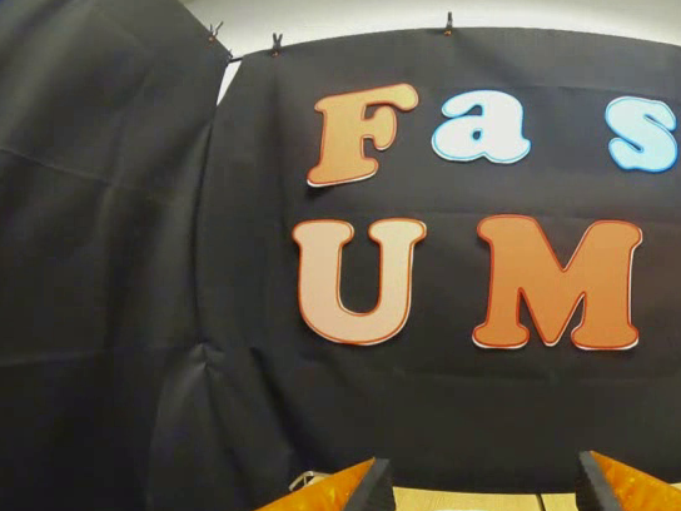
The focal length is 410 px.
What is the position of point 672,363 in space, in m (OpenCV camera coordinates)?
(0.663, 0.256, 0.580)

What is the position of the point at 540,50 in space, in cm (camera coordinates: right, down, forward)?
(47.6, -64.2, 84.5)

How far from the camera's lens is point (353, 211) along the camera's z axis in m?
0.932

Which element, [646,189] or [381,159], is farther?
[381,159]

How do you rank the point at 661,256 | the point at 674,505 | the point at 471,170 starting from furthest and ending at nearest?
the point at 471,170
the point at 661,256
the point at 674,505

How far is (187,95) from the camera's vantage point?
99.2 cm

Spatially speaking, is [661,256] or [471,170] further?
[471,170]

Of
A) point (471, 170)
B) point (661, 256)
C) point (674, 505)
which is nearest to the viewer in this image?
point (674, 505)

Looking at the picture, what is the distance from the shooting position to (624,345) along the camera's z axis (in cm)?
62.2

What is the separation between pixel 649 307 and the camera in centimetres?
61.7

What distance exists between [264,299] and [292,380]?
0.232 metres

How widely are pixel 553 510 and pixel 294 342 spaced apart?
707mm

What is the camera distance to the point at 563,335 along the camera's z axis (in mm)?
679

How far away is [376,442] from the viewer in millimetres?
824

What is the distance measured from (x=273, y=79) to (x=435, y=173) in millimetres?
638

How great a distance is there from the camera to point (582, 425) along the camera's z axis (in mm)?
646

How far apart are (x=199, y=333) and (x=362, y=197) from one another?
0.544 meters

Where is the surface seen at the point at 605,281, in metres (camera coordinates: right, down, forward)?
(0.513, 0.054, 0.656)

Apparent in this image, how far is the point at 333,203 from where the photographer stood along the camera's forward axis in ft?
3.157

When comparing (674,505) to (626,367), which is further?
(626,367)

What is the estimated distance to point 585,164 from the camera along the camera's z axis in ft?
2.405

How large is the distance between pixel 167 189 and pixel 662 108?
123.5 cm

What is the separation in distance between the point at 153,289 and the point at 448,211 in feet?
2.296
